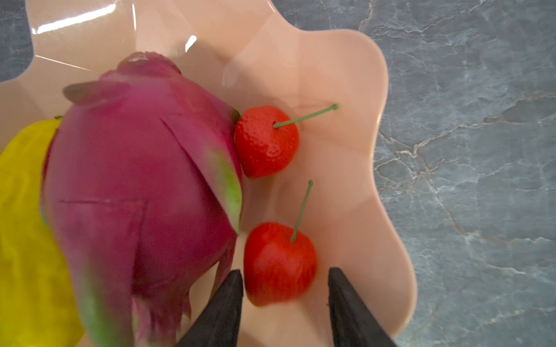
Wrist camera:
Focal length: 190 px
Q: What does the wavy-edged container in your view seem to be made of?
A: It seems to be made of smooth, glossy plastic.
Q: Along the viewing direction, how far away is point (458,176)?
A: Approx. 14.4 centimetres
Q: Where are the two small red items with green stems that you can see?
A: They are in the peach-coloured bowl, next to the large pink fruit.
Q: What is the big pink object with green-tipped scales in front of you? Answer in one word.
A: Dragonfruit
Q: Identify the one closer to the camera: point (210,302) or point (448,123).
A: Point (210,302)
Q: Give me the range from the camera to point (441,113).
A: Approx. 14.8 centimetres
Q: distance from camera to the fruit bowl at (346,75)?
A: Approx. 9.2 centimetres
